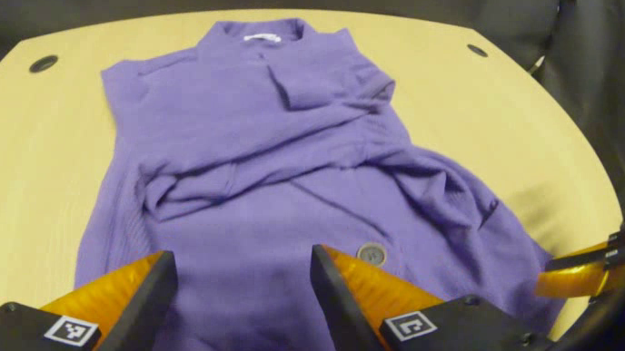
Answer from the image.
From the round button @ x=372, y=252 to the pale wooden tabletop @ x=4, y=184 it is 0.35 m.
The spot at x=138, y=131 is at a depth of 0.22 m.
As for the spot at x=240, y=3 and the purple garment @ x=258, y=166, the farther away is the spot at x=240, y=3.
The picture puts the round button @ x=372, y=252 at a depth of 0.20 m.
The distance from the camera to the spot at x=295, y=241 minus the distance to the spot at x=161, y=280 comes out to 0.09 m.
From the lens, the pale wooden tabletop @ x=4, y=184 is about 0.16 m away.
